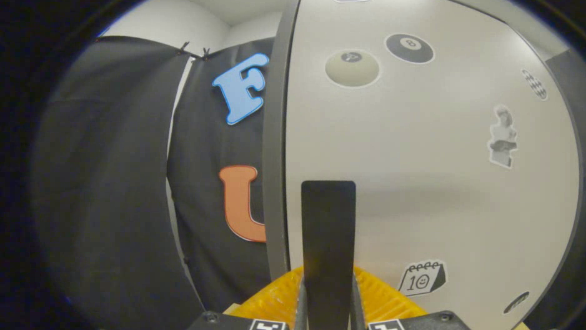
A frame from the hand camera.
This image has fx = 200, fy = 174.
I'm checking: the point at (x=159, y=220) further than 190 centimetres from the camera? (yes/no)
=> no
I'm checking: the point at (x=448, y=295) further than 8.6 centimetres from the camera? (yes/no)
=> yes
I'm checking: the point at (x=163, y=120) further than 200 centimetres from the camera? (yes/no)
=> no
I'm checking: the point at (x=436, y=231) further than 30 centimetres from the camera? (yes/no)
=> no
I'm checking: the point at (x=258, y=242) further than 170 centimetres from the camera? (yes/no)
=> no
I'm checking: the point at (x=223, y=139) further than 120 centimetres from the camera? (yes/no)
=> no
